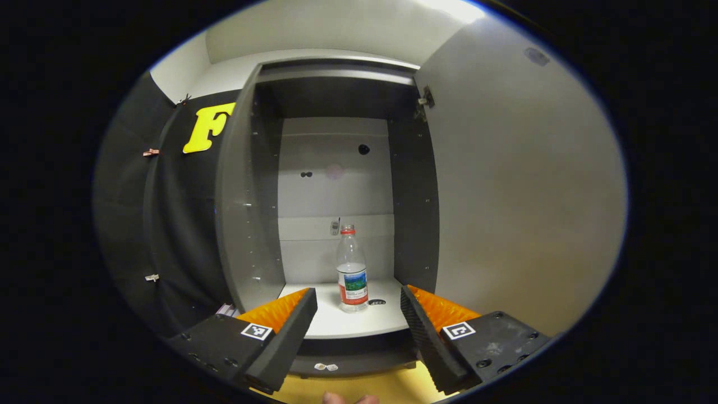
Of the two, the spot at (318, 111) and the spot at (485, 152), the farther is the spot at (318, 111).
The spot at (344, 290) lies at roughly 13.3 inches from the camera.
The depth gap between the spot at (448, 203) and the farther spot at (419, 232) is 4.6 inches.
Between the spot at (345, 297) and the spot at (462, 118), the object deeper in the scene is the spot at (345, 297).
The spot at (419, 232) lies at a distance from the spot at (462, 118) of about 11.3 inches.
